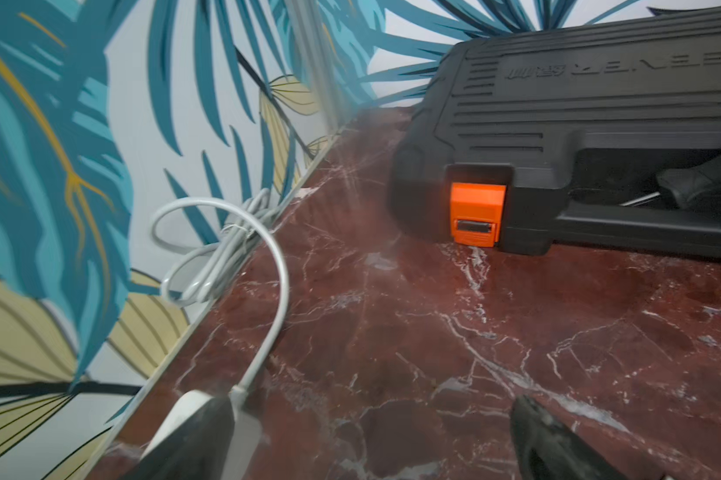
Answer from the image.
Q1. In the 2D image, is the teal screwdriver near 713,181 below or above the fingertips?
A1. Above.

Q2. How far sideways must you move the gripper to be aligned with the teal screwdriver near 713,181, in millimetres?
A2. 198 mm right.

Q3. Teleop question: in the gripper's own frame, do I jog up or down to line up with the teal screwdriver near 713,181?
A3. Up.

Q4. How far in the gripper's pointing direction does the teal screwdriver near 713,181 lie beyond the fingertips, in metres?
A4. 0.101 m.

